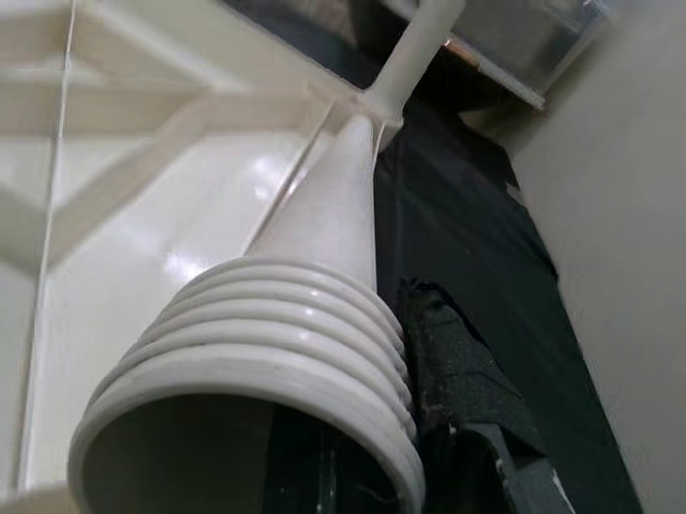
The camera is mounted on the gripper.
Depth reading at pixel x=293, y=304? No need to be exact.
About 0.06 metres

Less than 0.1 metres between the lens and pixel x=416, y=481?
Yep

How far into the scene is pixel x=36, y=262, counting from the camera? No need to be exact.
About 0.17 metres

